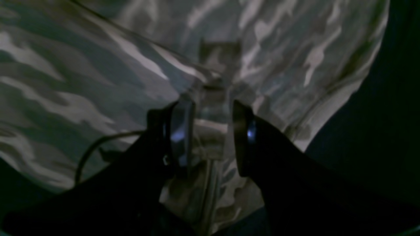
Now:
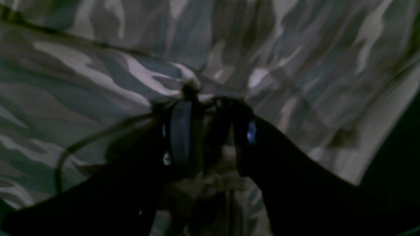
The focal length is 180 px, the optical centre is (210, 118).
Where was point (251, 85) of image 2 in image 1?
[235, 82]
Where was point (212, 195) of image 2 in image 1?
[198, 160]
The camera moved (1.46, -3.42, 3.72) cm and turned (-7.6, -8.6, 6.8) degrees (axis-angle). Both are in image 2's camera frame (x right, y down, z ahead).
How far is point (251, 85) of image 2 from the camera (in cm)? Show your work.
Same point in image 1: (235, 82)
Lens distortion: small
Without the rotation = (235, 82) rotated by (7.6, 8.6, -6.8) degrees = (259, 50)
Parallax in y = 50 - 85 = -35 px
Pixels from centre = 50 - 118 = -68 px
Depth = (focal length × move down - pixels from centre × move ahead) / parallax = (180 × (-3.42) - (-68) × 3.72) / (-35) = (-615.6 - (-252.96)) / (-35) = -362.64 / (-35) = 10.4 cm
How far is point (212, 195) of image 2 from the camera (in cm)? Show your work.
Same point in image 1: (198, 160)
Lens distortion: small
Without the rotation = (198, 160) rotated by (7.6, 8.6, -6.8) degrees = (229, 135)
Parallax in y = 135 - 195 = -60 px
Pixels from centre = 135 - 118 = 17 px
Depth = (focal length × move down - pixels from centre × move ahead) / parallax = (180 × (-3.42) - 17 × 3.72) / (-60) = (-615.6 - 63.24) / (-60) = -678.84 / (-60) = 11.3 cm
